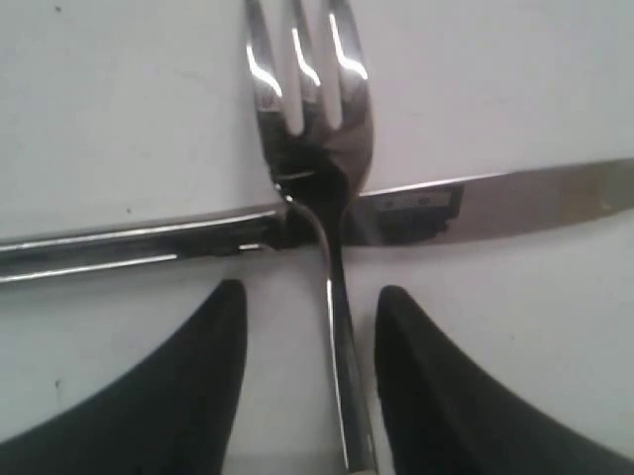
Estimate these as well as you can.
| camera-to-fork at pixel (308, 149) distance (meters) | 0.11 |
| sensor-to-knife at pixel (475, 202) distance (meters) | 0.12 |
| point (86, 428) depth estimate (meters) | 0.07 |
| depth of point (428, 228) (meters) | 0.12 |
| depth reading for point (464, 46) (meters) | 0.11 |
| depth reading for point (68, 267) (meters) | 0.11 |
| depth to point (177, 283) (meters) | 0.12 |
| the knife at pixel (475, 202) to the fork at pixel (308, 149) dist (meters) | 0.04 |
